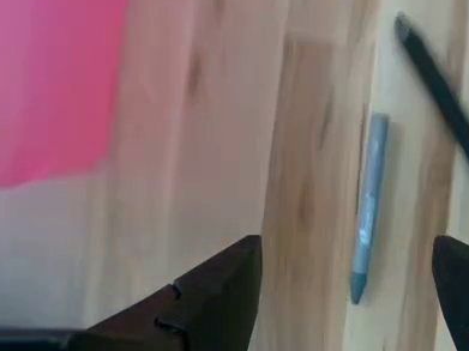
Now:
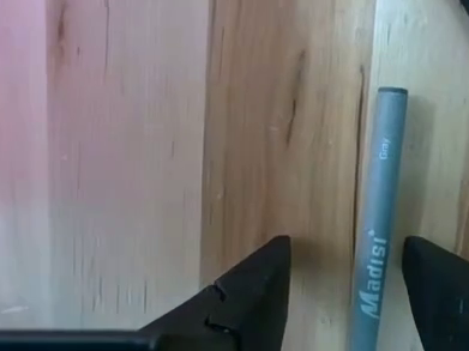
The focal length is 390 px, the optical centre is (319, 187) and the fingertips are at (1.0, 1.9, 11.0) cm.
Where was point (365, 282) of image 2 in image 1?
[363, 223]
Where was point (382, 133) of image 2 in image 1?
[375, 138]
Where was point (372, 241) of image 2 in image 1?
[367, 199]
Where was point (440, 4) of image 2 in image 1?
[406, 72]
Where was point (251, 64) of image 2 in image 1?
[302, 104]
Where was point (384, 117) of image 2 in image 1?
[376, 128]
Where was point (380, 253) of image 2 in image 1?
[372, 205]
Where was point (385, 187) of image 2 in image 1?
[377, 166]
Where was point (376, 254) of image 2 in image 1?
[369, 205]
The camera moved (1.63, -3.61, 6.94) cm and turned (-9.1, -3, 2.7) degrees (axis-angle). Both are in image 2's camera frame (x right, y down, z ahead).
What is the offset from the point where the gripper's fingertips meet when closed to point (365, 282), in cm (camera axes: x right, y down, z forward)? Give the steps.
In image 1: (363, 223)
Lens distortion: small
Without the rotation = (363, 223) rotated by (9.1, 3, -2.7) degrees = (384, 158)
Parallax in y = 158 − 282 = -124 px
Pixels from centre = 158 − 187 = -29 px
Depth = (focal length × move down − pixels from centre × move ahead) ÷ parallax = (390 × (-3.61) − (-29) × 6.94) ÷ (-124) = (-1407.9 − (-201.26)) ÷ (-124) = -1206.64 ÷ (-124) = 9.7 cm
Right of the camera = (x − centre x) × depth ÷ focal length = (365 − 319) × 9.7 ÷ 390 = 1.1 cm
Down from the camera = (y − centre y) × depth ÷ focal length = (282 − 187) × 9.7 ÷ 390 = 2.4 cm
Offset = (right, down, depth) − fingertips = (1.1, 2.4, 9.7) − (1.0, 1.9, 11.0) = (0.1, 0.5, -1.3) cm
Would closing now pinch that exact spot? yes
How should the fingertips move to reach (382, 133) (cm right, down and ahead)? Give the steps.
In image 1: (375, 138)
Lens distortion: small
Without the rotation = (375, 138) rotated by (9.1, 3, -2.7) degrees = (394, 69)
Parallax in y = 69 − 133 = -64 px
Pixels from centre = 69 − 187 = -118 px
Depth = (focal length × move down − pixels from centre × move ahead) ÷ parallax = (390 × (-3.61) − (-118) × 6.94) ÷ (-64) = (-1407.9 − (-818.92)) ÷ (-64) = -588.98 ÷ (-64) = 9.2 cm
Right of the camera = (x − centre x) × depth ÷ focal length = (382 − 319) × 9.2 ÷ 390 = 1.5 cm
Down from the camera = (y − centre y) × depth ÷ focal length = (133 − 187) × 9.2 ÷ 390 = -1.3 cm
Offset = (right, down, depth) − fingertips = (1.5, -1.3, 9.2) − (1.0, 1.9, 11.0) = (0.5, -3.2, -1.8) cm
Would closing now pinch that exact spot? no
